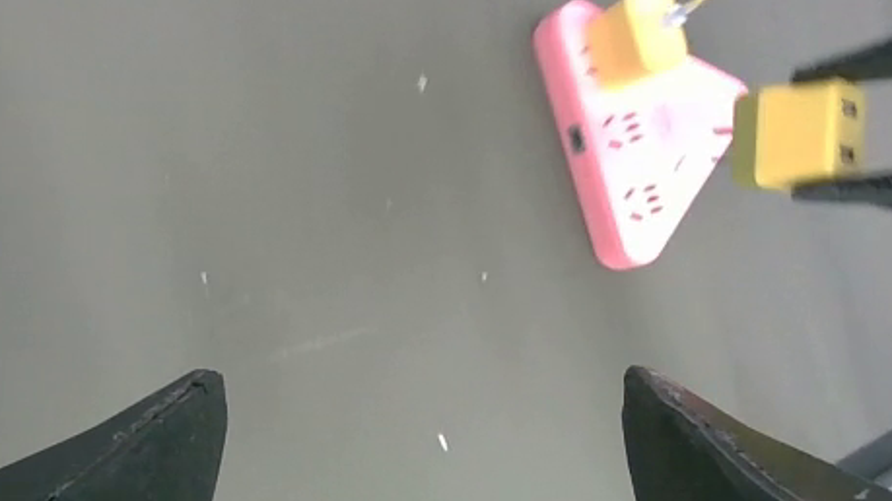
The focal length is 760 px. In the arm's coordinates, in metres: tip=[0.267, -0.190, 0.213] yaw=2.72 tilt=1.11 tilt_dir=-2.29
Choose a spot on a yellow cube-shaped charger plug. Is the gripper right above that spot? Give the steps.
Yellow cube-shaped charger plug: pixel (636, 43)
Going straight down, the gripper lands at: (181, 398)
Offset right in the image ≈ 0.199 m
Offset up in the image ≈ 0.177 m
Image right, in the arm's axes = (cos(yaw), sin(yaw)) = (cos(2.72), sin(2.72)) = (-0.912, 0.409)
Image up, in the arm's axes = (-sin(yaw), cos(yaw)) = (-0.409, -0.912)
Move = offset right × image right + offset up × image up = 0.199 × (-0.912, 0.409) + 0.177 × (-0.409, -0.912) = (-0.254, -0.080) m
Target = tip + move = (0.267, -0.190) + (-0.254, -0.080) = (0.013, -0.270) m
Distance to move = √((-0.254)² + (-0.080)²) = 0.266 m
Lined up (within 0.02 m)? 0.266 ≥ 0.02, so no
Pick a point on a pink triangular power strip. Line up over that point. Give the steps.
Pink triangular power strip: pixel (646, 142)
Going straight down, the gripper lands at: (181, 398)
Offset right in the image ≈ 0.240 m
Offset up in the image ≈ 0.144 m
Image right, in the arm's axes = (cos(yaw), sin(yaw)) = (cos(2.72), sin(2.72)) = (-0.912, 0.409)
Image up, in the arm's axes = (-sin(yaw), cos(yaw)) = (-0.409, -0.912)
Move = offset right × image right + offset up × image up = 0.240 × (-0.912, 0.409) + 0.144 × (-0.409, -0.912) = (-0.278, -0.033) m
Target = tip + move = (0.267, -0.190) + (-0.278, -0.033) = (-0.011, -0.223) m
Distance to move = √((-0.278)² + (-0.033)²) = 0.280 m
Lined up before moving (within 0.02 m)? 0.280 ≥ 0.02, so no
